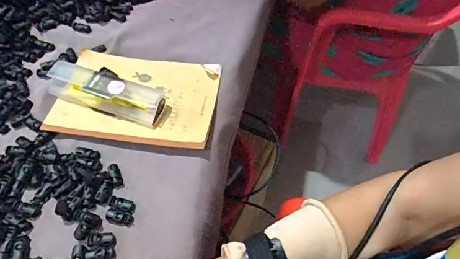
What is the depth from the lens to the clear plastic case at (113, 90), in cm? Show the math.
Opposite edges: (46, 73), (163, 111)
Actual span across the line of sight ≈ 16.0 cm
Span in the image = √((163 − 46)² + (111 − 73)²) = 123 px
Focal length ≈ 360 px
Distance from the camera = focal length × actual span / span in the image = 360 × 16.0 / 123 = 46.8 cm
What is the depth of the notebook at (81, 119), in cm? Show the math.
Opposite edges: (56, 96), (213, 113)
Actual span across the line of sight ≈ 21.5 cm
Span in the image = √((213 − 56)² + (113 − 96)²) = 158 px
Distance from the camera = focal length × actual span / span in the image = 360 × 21.5 / 158 = 49.0 cm
